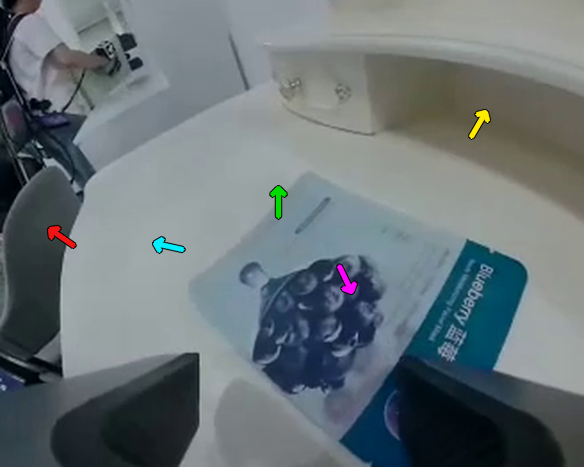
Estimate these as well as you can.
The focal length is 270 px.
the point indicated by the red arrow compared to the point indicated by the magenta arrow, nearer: point indicated by the magenta arrow
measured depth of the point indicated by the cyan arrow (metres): 0.20
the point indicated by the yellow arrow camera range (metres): 0.21
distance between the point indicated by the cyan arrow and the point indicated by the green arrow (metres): 0.11
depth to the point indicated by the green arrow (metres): 0.21
